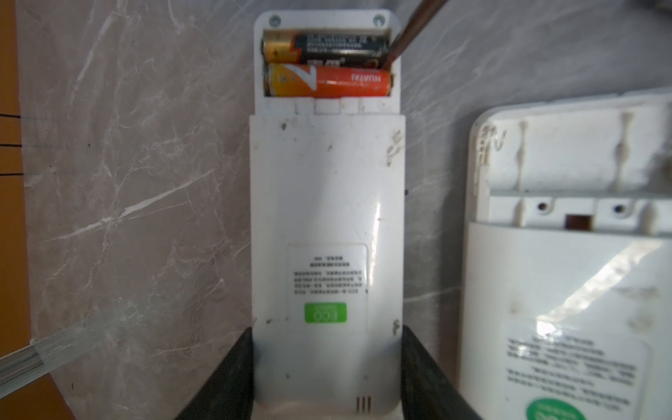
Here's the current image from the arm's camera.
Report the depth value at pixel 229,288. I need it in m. 0.160 metres
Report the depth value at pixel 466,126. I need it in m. 0.087 metres
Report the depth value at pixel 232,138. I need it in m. 0.138 metres
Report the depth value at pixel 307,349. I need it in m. 0.083 metres
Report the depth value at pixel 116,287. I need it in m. 0.237 metres
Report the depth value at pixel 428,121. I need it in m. 0.092 metres
